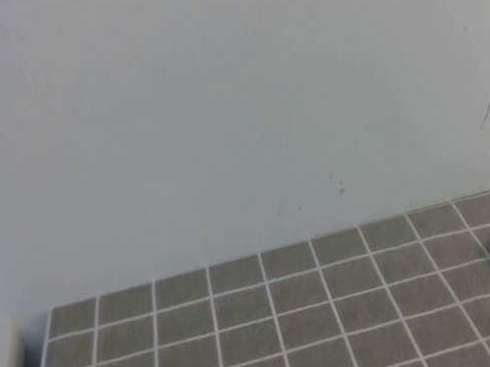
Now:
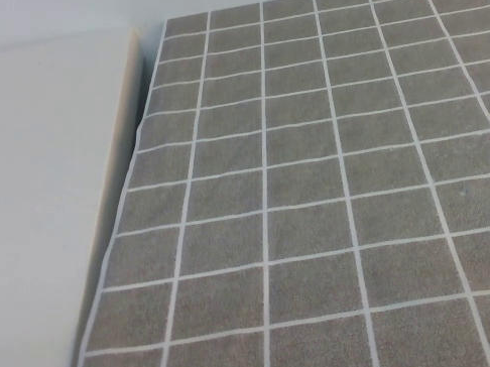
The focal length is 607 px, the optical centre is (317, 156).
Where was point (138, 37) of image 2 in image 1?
[20, 329]
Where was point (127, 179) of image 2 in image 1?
out of view
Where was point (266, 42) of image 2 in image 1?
[160, 344]
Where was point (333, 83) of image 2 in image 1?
out of view
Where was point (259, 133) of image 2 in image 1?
out of view
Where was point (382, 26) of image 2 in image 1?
[279, 317]
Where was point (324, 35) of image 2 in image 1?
[221, 331]
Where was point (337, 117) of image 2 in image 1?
out of view
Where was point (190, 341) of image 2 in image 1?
out of view
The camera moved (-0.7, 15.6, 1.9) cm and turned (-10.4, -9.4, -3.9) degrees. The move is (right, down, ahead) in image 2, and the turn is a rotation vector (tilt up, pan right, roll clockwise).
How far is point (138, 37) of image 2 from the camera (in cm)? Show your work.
Same point in image 1: (20, 329)
Lens distortion: small
With the camera's turn undone = (20, 329) rotated by (10.4, 9.4, 3.9) degrees = (136, 192)
Parallax in y = 192 - 37 = 155 px
Pixels from centre = 192 - 156 = 36 px
Depth = (focal length * move down - pixels from centre * move ahead) / parallax = (607 * 15.6 - 36 * 1.9) / 155 = (9469.2 - 68.4) / 155 = 9400.8 / 155 = 60.7 cm
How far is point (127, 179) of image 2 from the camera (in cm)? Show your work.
Same point in image 1: out of view, so can't triangulate
Depth by eye ≈ 41.4 cm
